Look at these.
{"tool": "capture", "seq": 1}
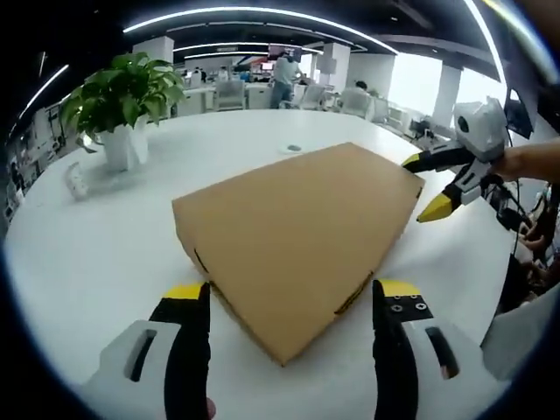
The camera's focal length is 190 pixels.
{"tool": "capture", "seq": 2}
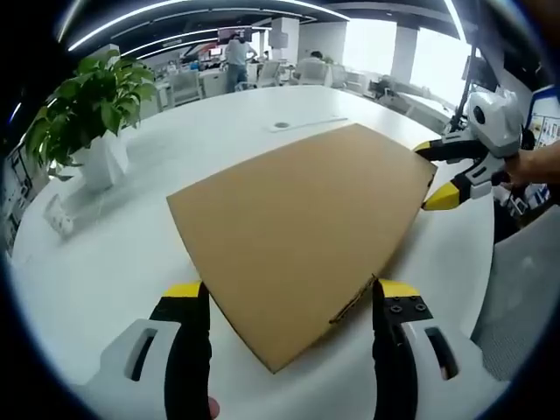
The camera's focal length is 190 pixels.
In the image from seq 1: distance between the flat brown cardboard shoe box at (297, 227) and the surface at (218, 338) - 13.3 centimetres
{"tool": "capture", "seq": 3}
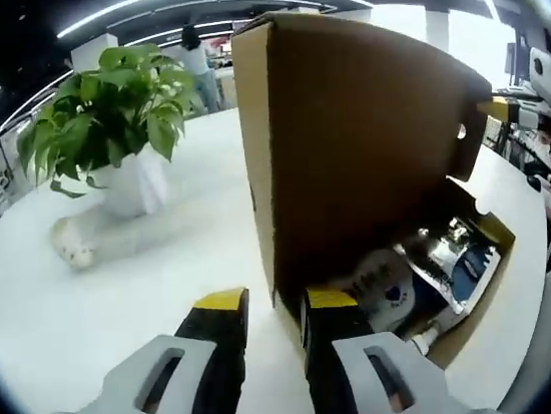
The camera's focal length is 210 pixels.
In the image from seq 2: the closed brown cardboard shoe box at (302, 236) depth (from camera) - 11.7 centimetres
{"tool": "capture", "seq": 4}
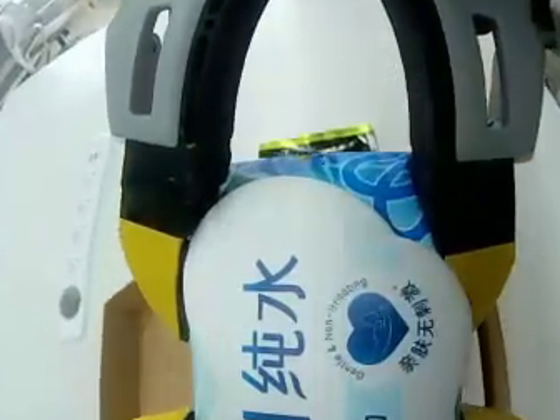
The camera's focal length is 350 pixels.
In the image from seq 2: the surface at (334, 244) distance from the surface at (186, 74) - 316.4 centimetres
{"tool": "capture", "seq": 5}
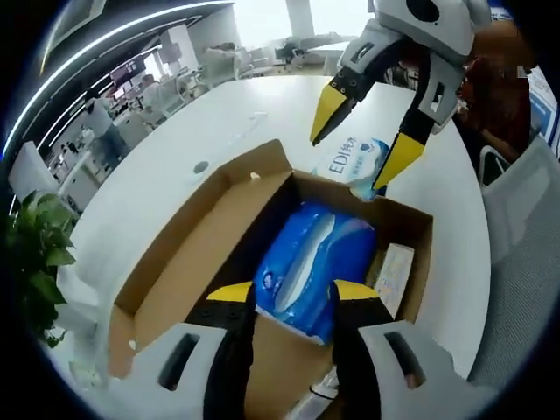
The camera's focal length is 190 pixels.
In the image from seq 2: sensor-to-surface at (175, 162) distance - 34.3 centimetres
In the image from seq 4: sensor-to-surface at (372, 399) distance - 7.4 centimetres
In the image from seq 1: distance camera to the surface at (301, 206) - 15.4 centimetres
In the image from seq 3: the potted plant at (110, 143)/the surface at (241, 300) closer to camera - the surface at (241, 300)
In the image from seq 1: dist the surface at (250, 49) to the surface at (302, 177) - 713.7 centimetres
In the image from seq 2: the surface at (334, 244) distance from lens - 11.4 centimetres
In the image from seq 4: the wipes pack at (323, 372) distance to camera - 7.8 centimetres
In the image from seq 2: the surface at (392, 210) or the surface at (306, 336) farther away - the surface at (392, 210)
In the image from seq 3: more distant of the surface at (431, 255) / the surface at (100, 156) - the surface at (100, 156)
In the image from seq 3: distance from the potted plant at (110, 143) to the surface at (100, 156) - 2.6 centimetres
